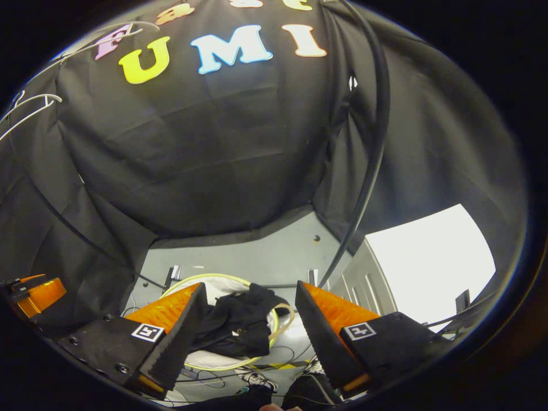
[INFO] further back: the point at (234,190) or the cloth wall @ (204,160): the point at (234,190)
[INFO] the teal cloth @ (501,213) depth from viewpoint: not visible
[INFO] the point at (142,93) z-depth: 20 inches
